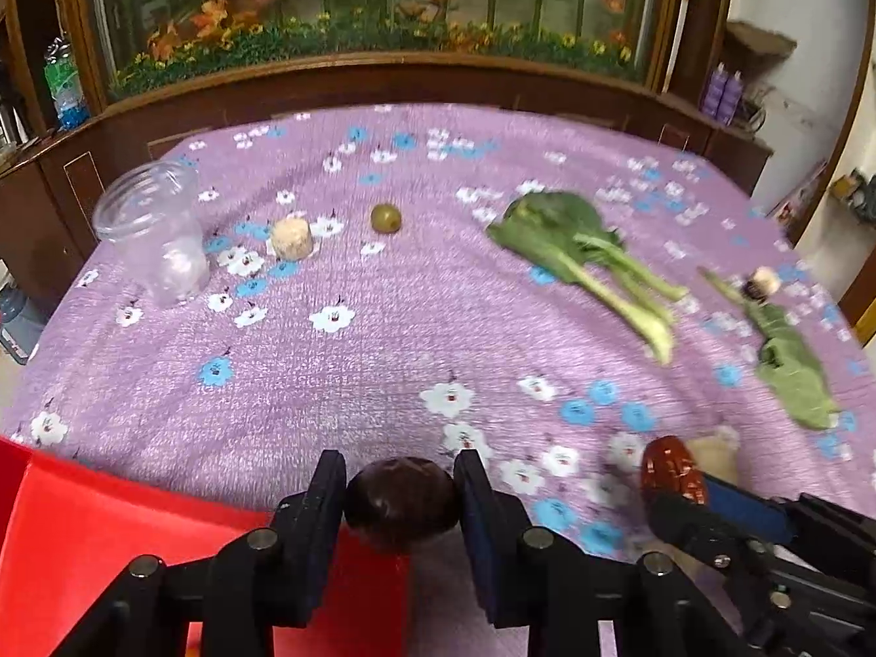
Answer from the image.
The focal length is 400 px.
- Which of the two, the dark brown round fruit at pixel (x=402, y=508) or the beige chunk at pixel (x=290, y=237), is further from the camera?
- The beige chunk.
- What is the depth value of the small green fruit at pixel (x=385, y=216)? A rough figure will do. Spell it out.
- Twenty-nine centimetres.
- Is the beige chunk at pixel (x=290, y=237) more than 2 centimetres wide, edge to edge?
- Yes.
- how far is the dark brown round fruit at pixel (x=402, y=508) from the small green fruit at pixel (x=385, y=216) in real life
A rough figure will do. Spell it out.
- Twenty-four centimetres.
